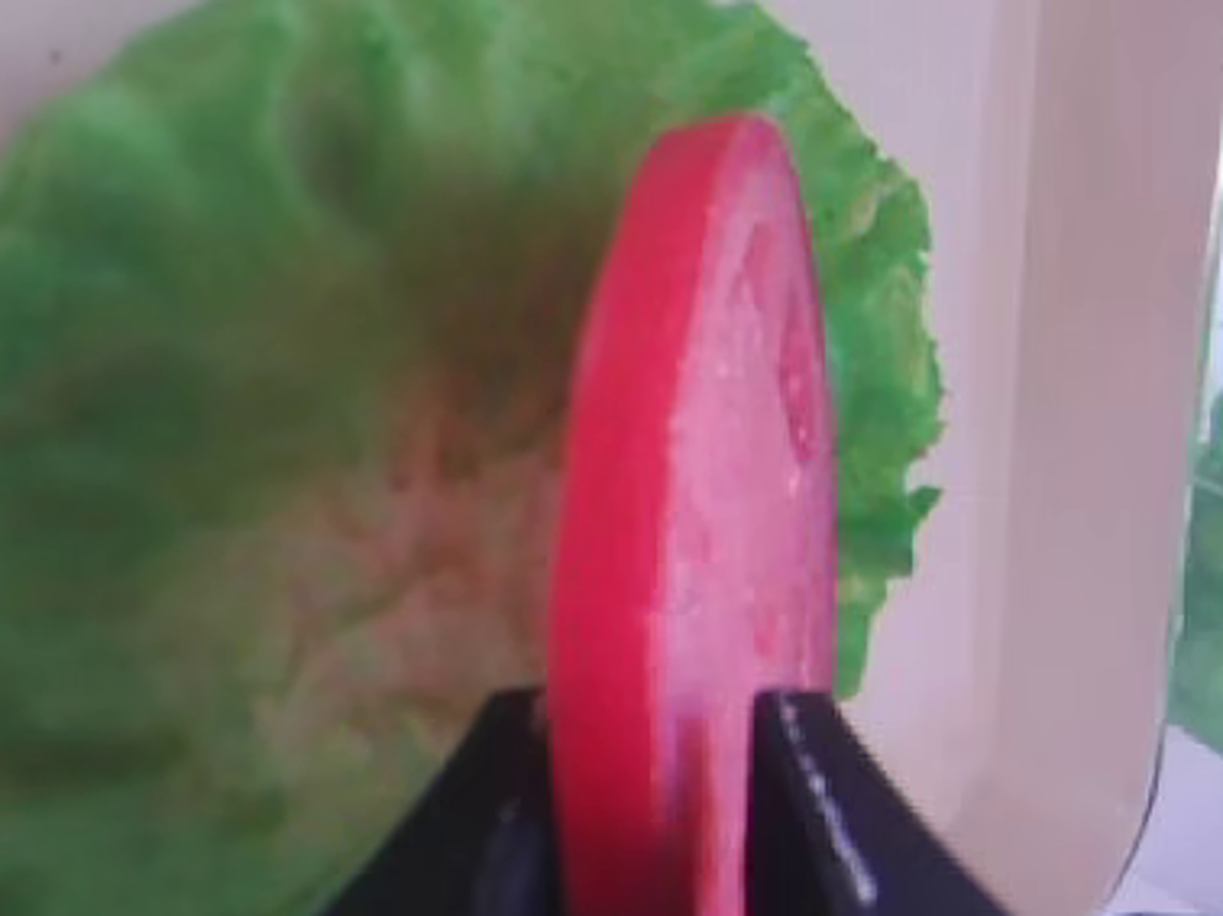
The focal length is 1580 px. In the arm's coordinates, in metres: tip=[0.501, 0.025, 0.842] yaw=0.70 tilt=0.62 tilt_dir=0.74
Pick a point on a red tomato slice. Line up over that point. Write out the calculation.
Red tomato slice: pixel (697, 590)
Spot straight below the gripper: (422, 568)
Gap right in the image ≈ -0.006 m (measured in the arm's xy plane; from this camera angle, the point appears right of the landing spot)
Gap up in the image ≈ 0.021 m
Image right, in the arm's axes = (cos(yaw), sin(yaw)) = (cos(0.70), sin(0.70)) = (0.765, 0.644)
Image up, in the arm's axes = (-sin(yaw), cos(yaw)) = (-0.644, 0.765)
Move = gap right · image right + gap up · image up = -0.006 · (0.765, 0.644) + 0.021 · (-0.644, 0.765) = (-0.018, 0.012) m
New position = tip + move = (0.501, 0.025) + (-0.018, 0.012) = (0.483, 0.037) m
Length of the move = √((-0.018)² + 0.012²) = 0.022 m
Lined up already (within 0.02 m)? 0.022 ≥ 0.02, so no
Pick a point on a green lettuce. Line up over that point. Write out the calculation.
Green lettuce: pixel (202, 590)
Spot straight below the gripper: (422, 568)
Gap right in the image ≈ -0.021 m
Gap up in the image ≈ 0.005 m
Image right, in the arm's axes = (cos(yaw), sin(yaw)) = (cos(0.70), sin(0.70)) = (0.765, 0.644)
Image up, in the arm's axes = (-sin(yaw), cos(yaw)) = (-0.644, 0.765)
Move = gap right · image right + gap up · image up = -0.021 · (0.765, 0.644) + 0.005 · (-0.644, 0.765) = (-0.019, -0.010) m
New position = tip + move = (0.501, 0.025) + (-0.019, -0.010) = (0.482, 0.015) m
Length of the move = √((-0.019)² + (-0.010)²) = 0.021 m
Lined up already (within 0.02 m)? 0.021 ≥ 0.02, so no
